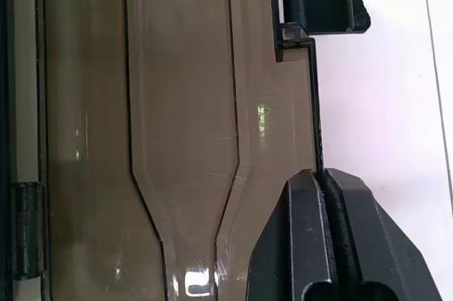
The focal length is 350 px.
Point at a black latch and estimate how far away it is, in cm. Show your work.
Location: (27, 235)
Endpoints: (28, 182), (28, 278)
Size in pixels = 278 − 182 = 96 px
Real size ≈ 3.4 cm
Distance = focal length × real size ÷ size in pixels = 350 × 3.4 ÷ 96 = 12.4 cm
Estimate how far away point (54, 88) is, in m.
0.131
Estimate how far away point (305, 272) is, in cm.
6.0
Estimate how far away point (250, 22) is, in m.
0.128
